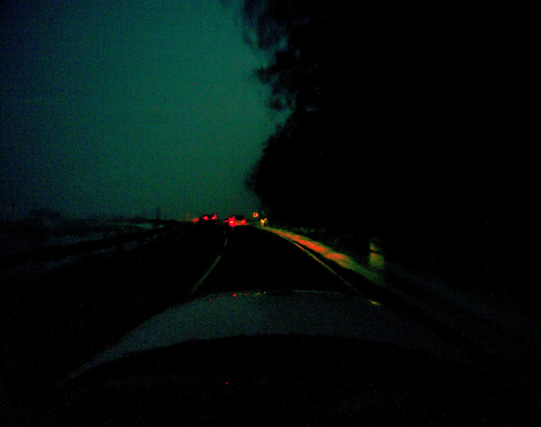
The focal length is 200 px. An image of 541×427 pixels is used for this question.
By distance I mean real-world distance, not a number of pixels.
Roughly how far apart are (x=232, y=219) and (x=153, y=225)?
8.53m

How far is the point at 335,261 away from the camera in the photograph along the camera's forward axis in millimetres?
5990

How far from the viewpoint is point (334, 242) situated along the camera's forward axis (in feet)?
37.9

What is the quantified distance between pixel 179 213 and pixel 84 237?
32.0 m

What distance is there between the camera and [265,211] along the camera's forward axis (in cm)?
2545

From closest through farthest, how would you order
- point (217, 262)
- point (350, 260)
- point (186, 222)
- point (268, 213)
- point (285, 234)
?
point (350, 260) → point (217, 262) → point (285, 234) → point (268, 213) → point (186, 222)

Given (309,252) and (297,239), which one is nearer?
(309,252)

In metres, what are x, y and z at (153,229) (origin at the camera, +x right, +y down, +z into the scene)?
(-7.76, 1.07, 12.96)

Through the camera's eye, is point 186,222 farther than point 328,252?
Yes

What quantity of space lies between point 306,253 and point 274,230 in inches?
330

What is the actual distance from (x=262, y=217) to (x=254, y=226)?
1.38 metres

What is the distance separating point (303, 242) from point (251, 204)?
16113mm

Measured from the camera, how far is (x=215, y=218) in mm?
31352

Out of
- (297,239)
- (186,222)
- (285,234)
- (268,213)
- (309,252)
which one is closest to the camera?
(309,252)

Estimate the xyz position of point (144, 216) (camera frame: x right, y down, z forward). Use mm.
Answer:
(-34984, 1077, 54575)

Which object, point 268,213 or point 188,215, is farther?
point 188,215

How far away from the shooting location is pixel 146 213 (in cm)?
5499

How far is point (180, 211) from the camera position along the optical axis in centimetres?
4579

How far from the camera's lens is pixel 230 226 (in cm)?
2046

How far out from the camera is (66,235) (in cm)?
1640

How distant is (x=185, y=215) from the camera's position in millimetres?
46619

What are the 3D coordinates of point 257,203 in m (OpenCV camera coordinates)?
(-2.13, -1.10, 25.29)

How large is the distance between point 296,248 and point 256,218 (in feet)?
56.4
